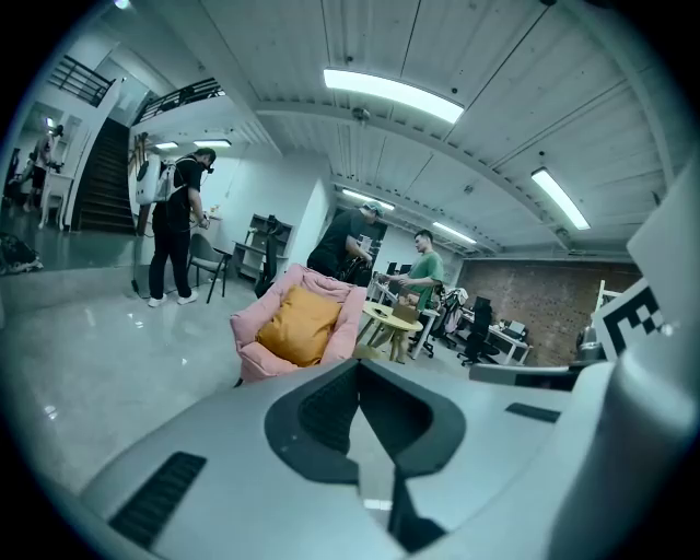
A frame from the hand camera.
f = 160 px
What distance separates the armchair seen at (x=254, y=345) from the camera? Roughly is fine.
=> About 0.7 m from the camera.
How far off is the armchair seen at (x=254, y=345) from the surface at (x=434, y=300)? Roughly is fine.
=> About 2.2 m.
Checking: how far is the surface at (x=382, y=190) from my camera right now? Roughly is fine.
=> Its depth is about 3.5 m.
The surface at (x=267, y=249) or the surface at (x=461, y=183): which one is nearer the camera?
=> The surface at (x=267, y=249) is closer to the camera.
